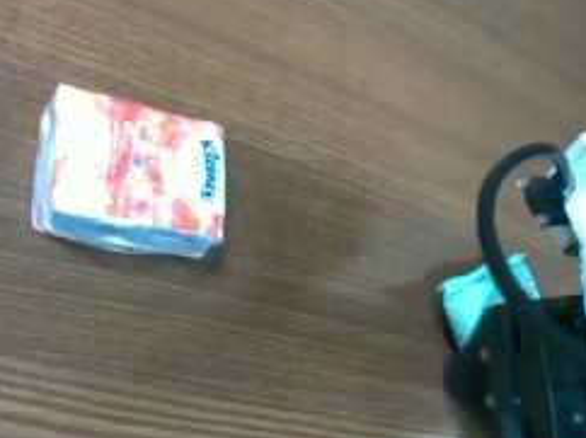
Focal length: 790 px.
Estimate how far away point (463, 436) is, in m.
0.409
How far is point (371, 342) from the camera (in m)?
0.391
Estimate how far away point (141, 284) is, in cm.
32.4
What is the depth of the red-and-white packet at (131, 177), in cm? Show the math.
Physical span: about 7.3 cm
Opposite edges: (38, 155), (224, 200)
Span in pixels = sqrt((224 - 38)^2 + (200 - 155)^2) = 191 px
Depth = focal length * physical span / span in pixels = 790 * 7.3 / 191 = 30.2 cm
